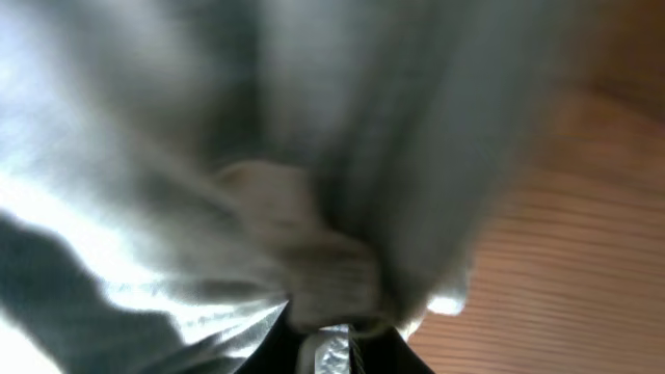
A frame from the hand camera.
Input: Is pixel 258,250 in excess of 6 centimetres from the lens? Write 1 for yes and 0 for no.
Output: 1
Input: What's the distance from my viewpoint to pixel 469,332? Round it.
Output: 13 centimetres
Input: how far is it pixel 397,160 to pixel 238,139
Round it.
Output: 4 centimetres
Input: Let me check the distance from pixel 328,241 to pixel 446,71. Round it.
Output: 6 centimetres
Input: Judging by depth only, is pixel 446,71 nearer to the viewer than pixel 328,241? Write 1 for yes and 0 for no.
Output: 1
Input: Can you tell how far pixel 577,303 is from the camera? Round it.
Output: 13 centimetres
